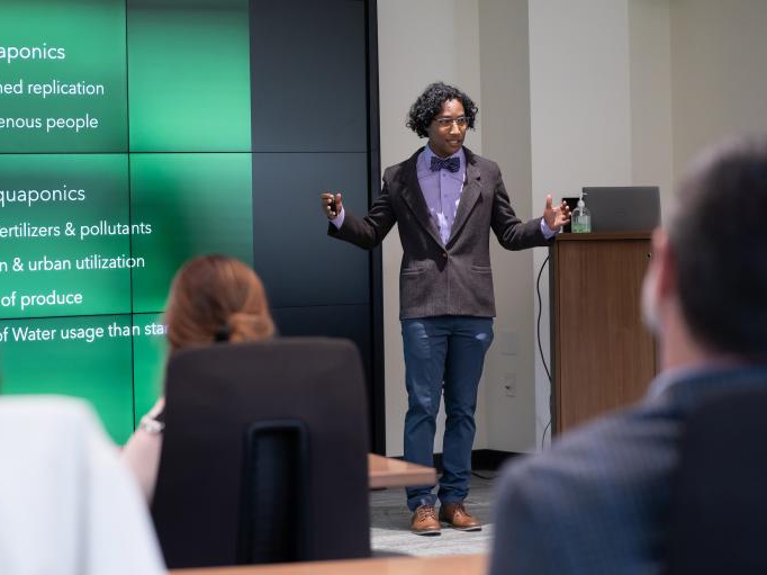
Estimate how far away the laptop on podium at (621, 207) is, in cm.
1105.9
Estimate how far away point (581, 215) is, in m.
10.913
